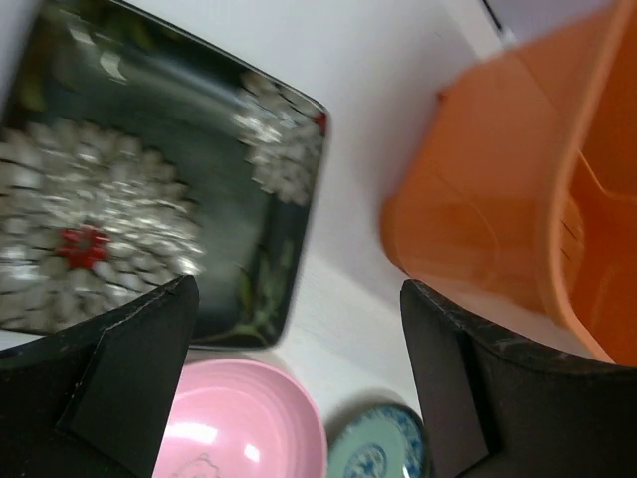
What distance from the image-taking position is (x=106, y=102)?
23.6 cm

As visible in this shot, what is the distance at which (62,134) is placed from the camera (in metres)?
0.226

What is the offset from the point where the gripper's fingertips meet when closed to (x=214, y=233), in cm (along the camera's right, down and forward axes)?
(-6.3, -2.3, 12.8)

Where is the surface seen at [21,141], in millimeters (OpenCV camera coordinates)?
(-160, -56, 214)

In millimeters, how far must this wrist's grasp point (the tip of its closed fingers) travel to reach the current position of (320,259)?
189

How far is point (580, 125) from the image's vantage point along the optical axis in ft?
0.770

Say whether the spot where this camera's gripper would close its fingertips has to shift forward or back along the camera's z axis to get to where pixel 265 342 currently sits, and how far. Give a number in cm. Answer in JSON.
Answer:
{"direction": "forward", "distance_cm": 13.7}

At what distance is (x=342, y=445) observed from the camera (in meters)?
0.354

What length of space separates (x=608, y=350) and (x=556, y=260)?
35.1 centimetres

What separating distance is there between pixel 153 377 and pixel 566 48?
33.4cm

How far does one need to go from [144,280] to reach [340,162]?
0.615ft

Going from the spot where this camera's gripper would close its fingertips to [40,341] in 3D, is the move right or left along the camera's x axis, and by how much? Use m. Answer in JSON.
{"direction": "left", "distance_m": 0.055}

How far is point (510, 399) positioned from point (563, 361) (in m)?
0.013

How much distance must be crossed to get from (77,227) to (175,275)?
67 millimetres

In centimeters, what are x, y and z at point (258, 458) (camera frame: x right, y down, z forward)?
(-4.2, 17.2, 31.0)

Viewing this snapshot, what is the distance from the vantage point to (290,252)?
29.8cm

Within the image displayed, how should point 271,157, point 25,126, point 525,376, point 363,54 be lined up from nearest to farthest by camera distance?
point 525,376 < point 25,126 < point 271,157 < point 363,54

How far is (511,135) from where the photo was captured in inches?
11.00

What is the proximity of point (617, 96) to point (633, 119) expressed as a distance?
0.126 feet

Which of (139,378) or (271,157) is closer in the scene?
(139,378)

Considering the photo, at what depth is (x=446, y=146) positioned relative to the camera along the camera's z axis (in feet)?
1.113

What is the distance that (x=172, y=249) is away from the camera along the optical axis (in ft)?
0.875

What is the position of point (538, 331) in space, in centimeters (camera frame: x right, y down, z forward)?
(16.4, 6.3, 27.8)

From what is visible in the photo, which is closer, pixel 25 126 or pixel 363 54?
pixel 25 126

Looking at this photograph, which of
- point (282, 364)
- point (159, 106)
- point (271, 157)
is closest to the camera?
point (159, 106)

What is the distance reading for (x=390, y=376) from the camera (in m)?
0.391
